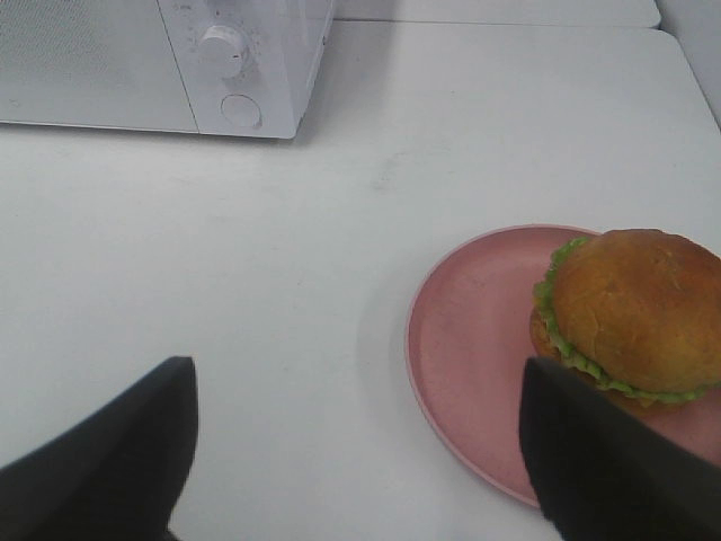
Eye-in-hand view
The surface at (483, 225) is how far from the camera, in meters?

Somewhere near 0.470 metres.

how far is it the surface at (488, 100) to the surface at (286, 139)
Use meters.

About 0.210 metres.

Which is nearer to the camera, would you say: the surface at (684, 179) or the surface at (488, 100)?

It's the surface at (684, 179).

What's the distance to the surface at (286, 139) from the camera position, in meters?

Its depth is about 0.548 metres.

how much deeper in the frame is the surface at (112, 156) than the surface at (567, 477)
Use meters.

Depth difference is 0.441 metres.

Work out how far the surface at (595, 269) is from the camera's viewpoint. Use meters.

It's about 0.328 metres away.

